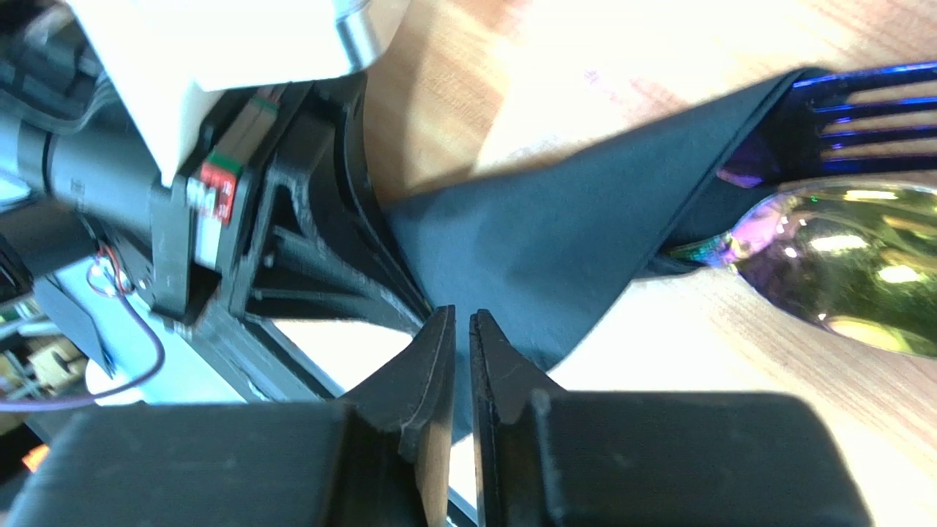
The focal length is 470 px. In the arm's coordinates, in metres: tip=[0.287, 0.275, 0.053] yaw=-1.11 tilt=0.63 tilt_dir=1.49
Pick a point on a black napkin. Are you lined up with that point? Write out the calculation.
Black napkin: at (528, 244)
Spot straight below the gripper: (510, 265)
Error right in the picture: about 0.007 m
Error up in the picture: about 0.011 m
Picture right, in the arm's axes = (cos(yaw), sin(yaw)) = (cos(-1.11), sin(-1.11)) = (0.445, -0.896)
Picture up, in the arm's axes = (-sin(yaw), cos(yaw)) = (0.896, 0.445)
Move = error right * picture right + error up * picture up = 0.007 * (0.445, -0.896) + 0.011 * (0.896, 0.445) = (0.013, -0.001) m
New position = tip + move = (0.287, 0.275) + (0.013, -0.001) = (0.300, 0.274) m
Distance to move = sqrt(0.013^2 + (-0.001)^2) = 0.013 m
Lined up (within 0.02 m)? 0.013 < 0.02, so yes
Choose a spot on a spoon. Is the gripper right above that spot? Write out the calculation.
Spoon: at (831, 247)
Spot straight below the gripper: (510, 265)
Error right in the picture: about 0.086 m
Error up in the picture: about 0.036 m
Picture right, in the arm's axes = (cos(yaw), sin(yaw)) = (cos(-1.11), sin(-1.11)) = (0.445, -0.896)
Picture up, in the arm's axes = (-sin(yaw), cos(yaw)) = (0.896, 0.445)
Move = error right * picture right + error up * picture up = 0.086 * (0.445, -0.896) + 0.036 * (0.896, 0.445) = (0.071, -0.061) m
New position = tip + move = (0.287, 0.275) + (0.071, -0.061) = (0.358, 0.214) m
Distance to move = sqrt(0.071^2 + (-0.061)^2) = 0.094 m
Lined up (within 0.02 m)? 0.094 >= 0.02, so no
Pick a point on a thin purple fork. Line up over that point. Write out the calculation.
Thin purple fork: at (782, 152)
Spot straight below the gripper: (510, 265)
Error right in the picture: about 0.071 m
Error up in the picture: about 0.055 m
Picture right, in the arm's axes = (cos(yaw), sin(yaw)) = (cos(-1.11), sin(-1.11)) = (0.445, -0.896)
Picture up, in the arm's axes = (-sin(yaw), cos(yaw)) = (0.896, 0.445)
Move = error right * picture right + error up * picture up = 0.071 * (0.445, -0.896) + 0.055 * (0.896, 0.445) = (0.081, -0.039) m
New position = tip + move = (0.287, 0.275) + (0.081, -0.039) = (0.368, 0.236) m
Distance to move = sqrt(0.081^2 + (-0.039)^2) = 0.090 m
Lined up already (within 0.02 m)? 0.090 >= 0.02, so no
